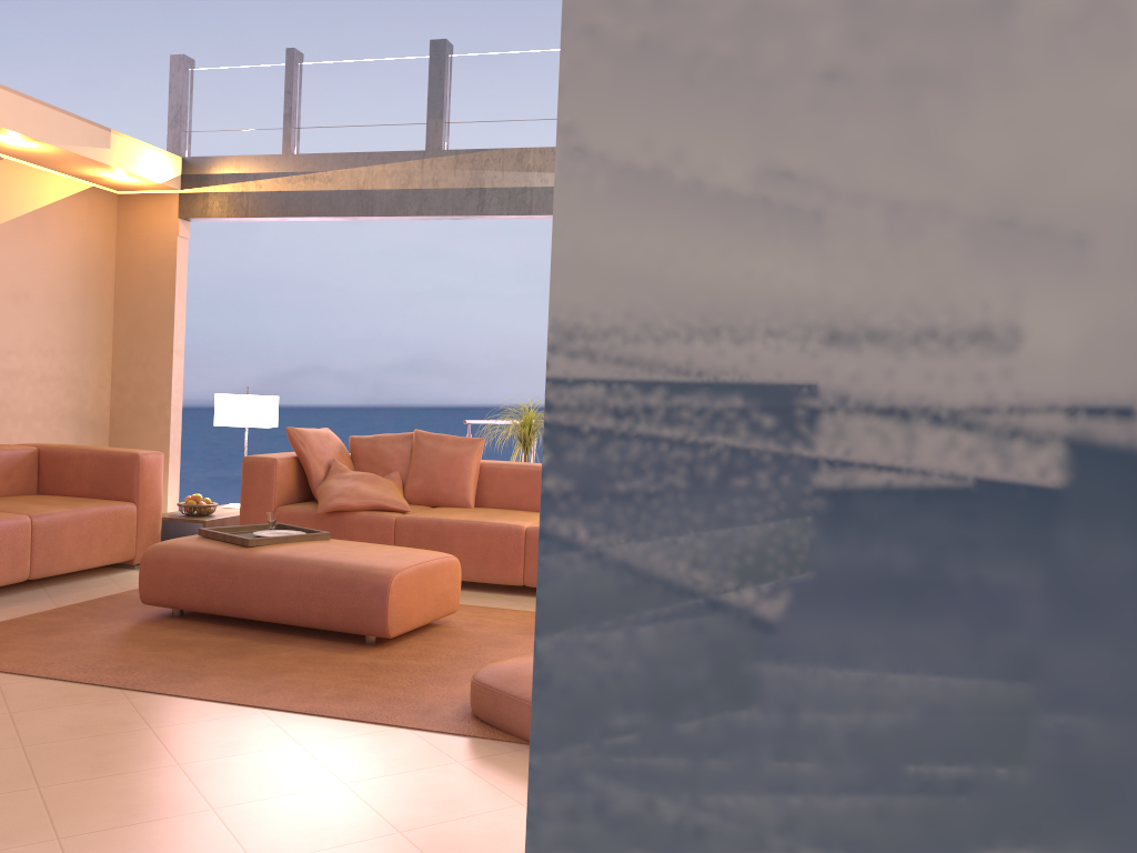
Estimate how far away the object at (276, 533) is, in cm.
461.4
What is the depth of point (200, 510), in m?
5.963
